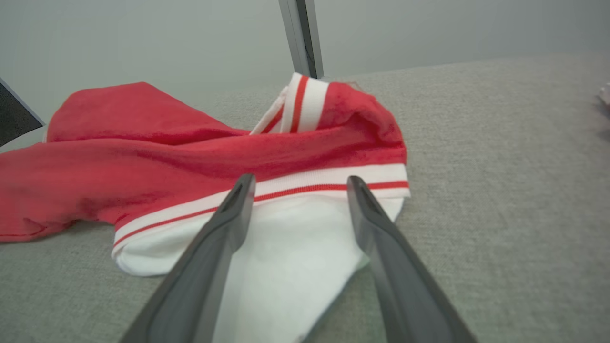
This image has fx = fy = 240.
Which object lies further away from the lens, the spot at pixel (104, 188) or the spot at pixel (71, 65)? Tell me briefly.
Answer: The more distant is the spot at pixel (71, 65).
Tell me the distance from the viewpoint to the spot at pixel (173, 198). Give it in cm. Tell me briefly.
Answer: Maybe 14.3 cm.
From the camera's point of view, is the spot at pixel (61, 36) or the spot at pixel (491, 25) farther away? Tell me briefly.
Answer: That's the spot at pixel (61, 36).
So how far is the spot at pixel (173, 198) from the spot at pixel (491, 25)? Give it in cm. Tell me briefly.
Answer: It comes to 63.2 cm.
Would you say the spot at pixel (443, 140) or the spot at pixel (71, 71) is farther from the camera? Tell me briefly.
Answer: The spot at pixel (71, 71) lies farther out.
